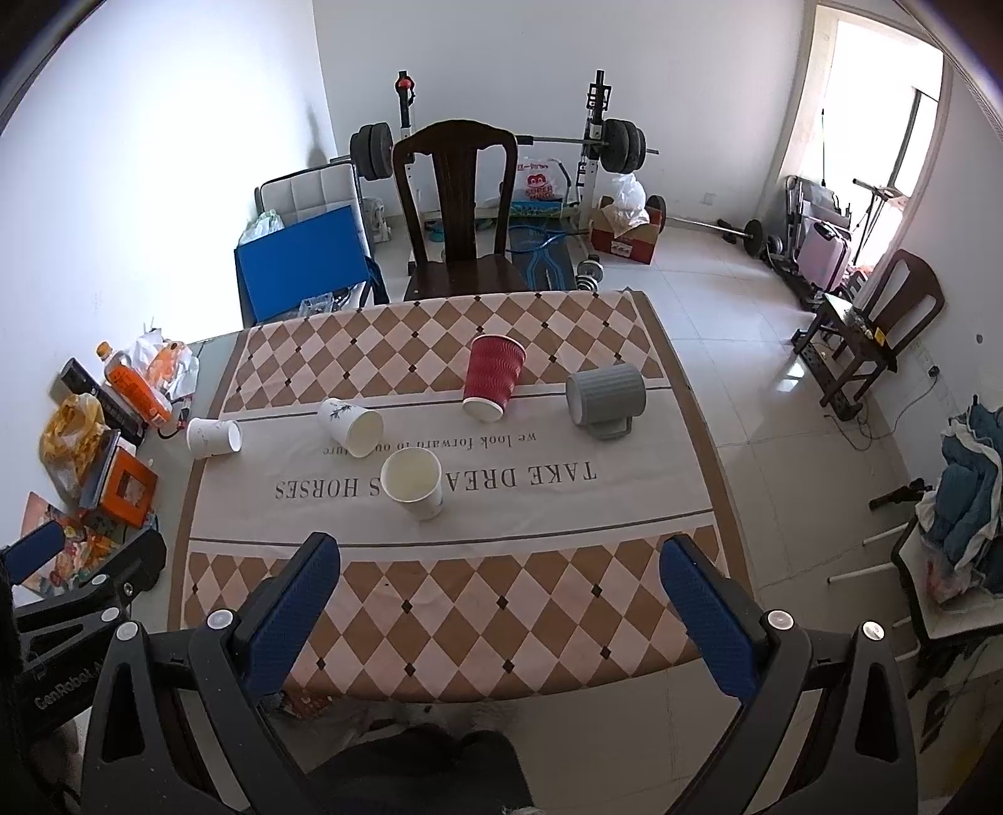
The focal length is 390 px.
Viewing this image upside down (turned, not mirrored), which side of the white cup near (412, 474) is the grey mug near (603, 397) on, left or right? left
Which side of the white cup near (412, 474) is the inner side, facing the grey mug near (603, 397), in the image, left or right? right
